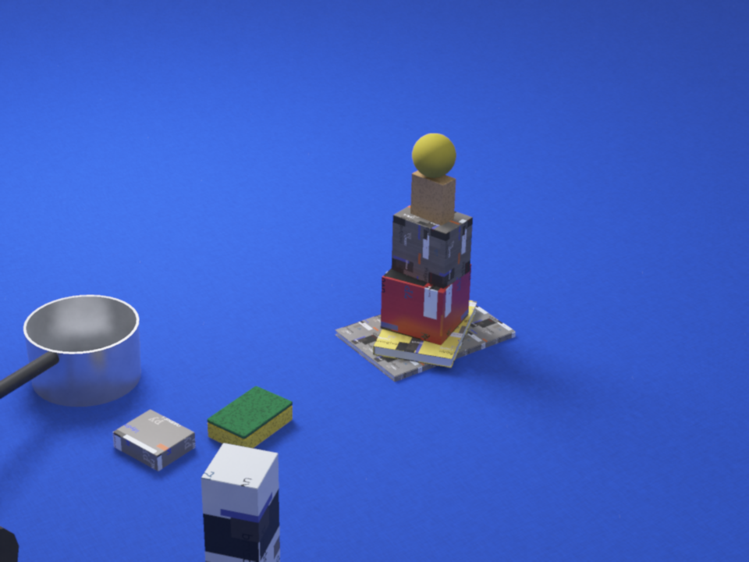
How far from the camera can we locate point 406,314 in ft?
7.266

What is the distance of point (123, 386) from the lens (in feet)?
6.939

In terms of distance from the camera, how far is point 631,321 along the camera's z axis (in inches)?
92.11

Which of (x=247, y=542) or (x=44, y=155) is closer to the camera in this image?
(x=247, y=542)

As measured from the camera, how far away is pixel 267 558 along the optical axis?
1.697 m

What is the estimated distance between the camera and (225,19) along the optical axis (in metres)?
3.631

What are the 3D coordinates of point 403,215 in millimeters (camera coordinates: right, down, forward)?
(45, -102, 2179)

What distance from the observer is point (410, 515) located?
1886mm

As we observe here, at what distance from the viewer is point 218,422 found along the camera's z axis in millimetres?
2009

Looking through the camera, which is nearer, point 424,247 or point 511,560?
point 511,560

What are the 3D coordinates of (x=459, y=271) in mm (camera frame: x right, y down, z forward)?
(132, -15, 2195)

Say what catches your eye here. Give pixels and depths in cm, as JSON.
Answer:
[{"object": "box", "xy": [154, 439], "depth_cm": 197.9}]

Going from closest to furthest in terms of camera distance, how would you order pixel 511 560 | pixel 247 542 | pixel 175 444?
1. pixel 247 542
2. pixel 511 560
3. pixel 175 444

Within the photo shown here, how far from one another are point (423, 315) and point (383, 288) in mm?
76

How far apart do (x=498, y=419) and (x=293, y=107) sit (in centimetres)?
124.6

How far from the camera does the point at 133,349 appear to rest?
2109 mm

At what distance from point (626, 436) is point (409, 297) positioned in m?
0.399

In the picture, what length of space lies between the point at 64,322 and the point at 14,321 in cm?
14.9
